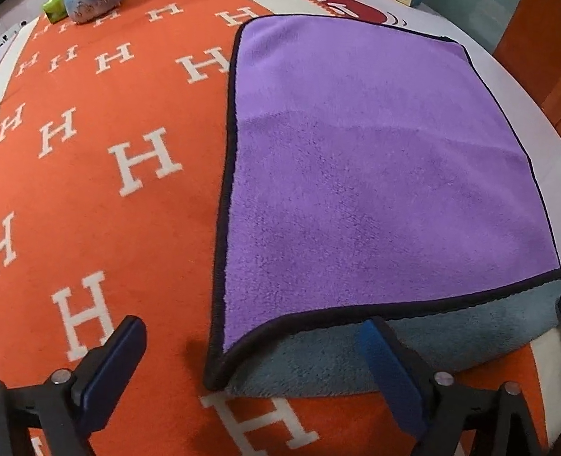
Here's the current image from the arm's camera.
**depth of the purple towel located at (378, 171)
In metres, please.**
Roughly 0.164 m

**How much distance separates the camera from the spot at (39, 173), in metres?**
Roughly 0.163 m

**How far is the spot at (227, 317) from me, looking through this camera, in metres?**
Roughly 0.128 m

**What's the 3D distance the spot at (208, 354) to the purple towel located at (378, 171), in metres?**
Roughly 0.142 m

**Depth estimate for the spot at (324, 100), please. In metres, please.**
Roughly 0.185 m

